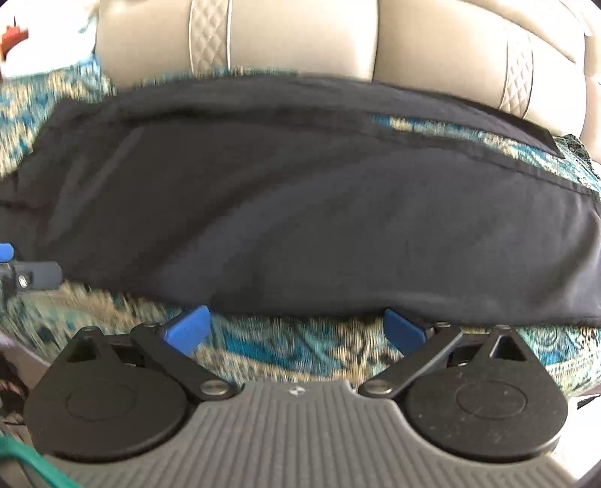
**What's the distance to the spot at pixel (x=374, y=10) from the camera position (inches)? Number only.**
15.6

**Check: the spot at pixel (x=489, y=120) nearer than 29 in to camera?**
Yep

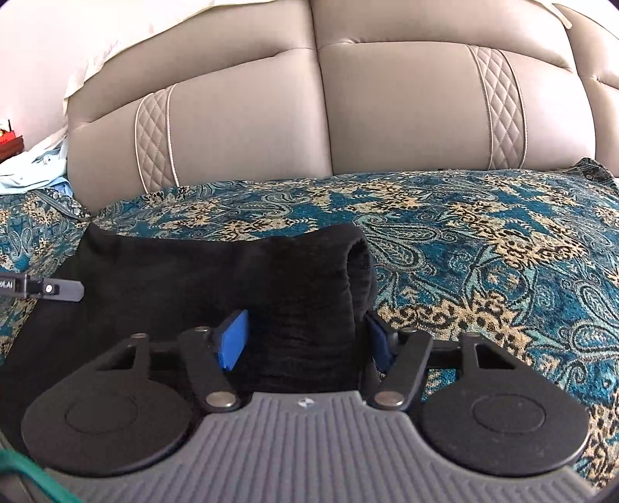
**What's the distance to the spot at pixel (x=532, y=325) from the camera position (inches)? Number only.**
5.2

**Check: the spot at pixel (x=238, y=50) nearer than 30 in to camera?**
Yep

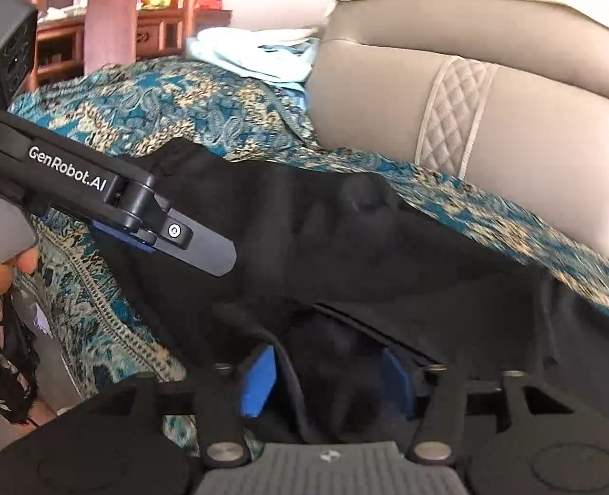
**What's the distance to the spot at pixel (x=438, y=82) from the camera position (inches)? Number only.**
19.9

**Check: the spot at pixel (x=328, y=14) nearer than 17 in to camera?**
Nope

